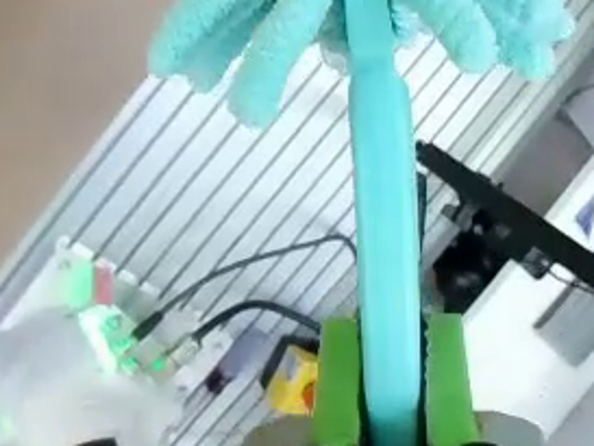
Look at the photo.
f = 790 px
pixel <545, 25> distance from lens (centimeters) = 13.5
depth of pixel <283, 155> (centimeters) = 80.2
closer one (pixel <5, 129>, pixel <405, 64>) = pixel <5, 129>
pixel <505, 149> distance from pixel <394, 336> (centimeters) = 85.7
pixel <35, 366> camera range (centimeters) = 71.2
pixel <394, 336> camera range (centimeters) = 12.2
